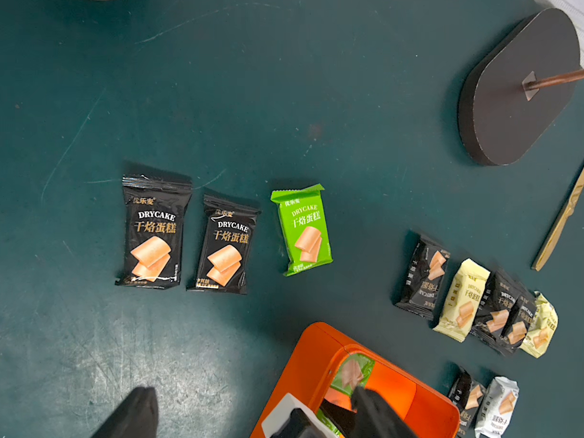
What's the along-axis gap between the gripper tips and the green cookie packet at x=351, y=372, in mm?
166 mm in the pointing direction.
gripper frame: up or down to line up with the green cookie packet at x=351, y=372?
You'd move down.
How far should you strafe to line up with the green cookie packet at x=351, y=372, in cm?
Should be 9.7 cm to the right.
